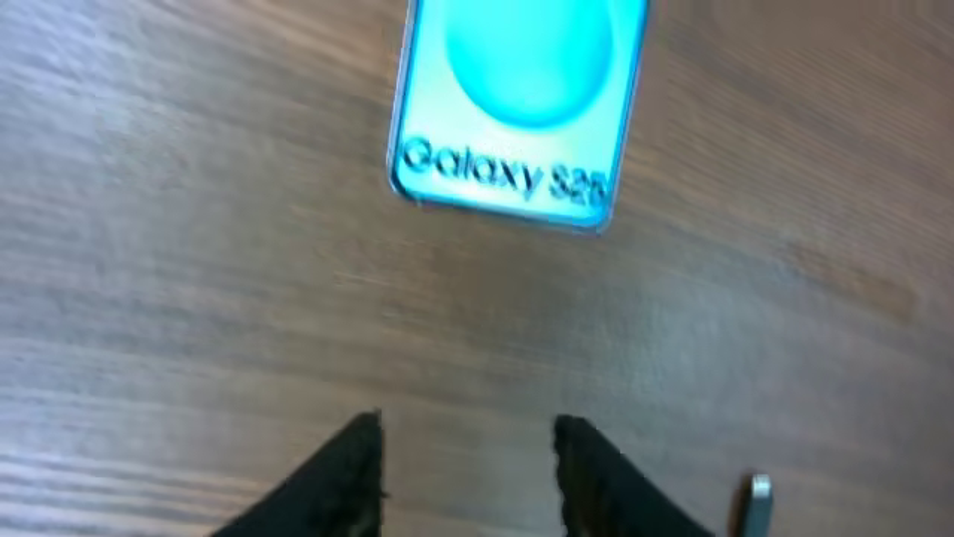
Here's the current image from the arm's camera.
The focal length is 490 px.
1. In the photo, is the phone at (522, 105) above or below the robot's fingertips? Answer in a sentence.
The phone at (522, 105) appears above the robot's fingertips in the photo.
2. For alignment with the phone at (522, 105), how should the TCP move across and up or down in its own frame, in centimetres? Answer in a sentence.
The gripper should go 1.4 centimetres to the right and 5.3 centimetres up.
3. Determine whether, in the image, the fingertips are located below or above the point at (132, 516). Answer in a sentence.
In the image, the fingertips are above the point at (132, 516).
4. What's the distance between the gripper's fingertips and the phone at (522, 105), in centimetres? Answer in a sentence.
The Euclidean distance from the gripper fingertips to the phone at (522, 105) is 9.6 centimetres.
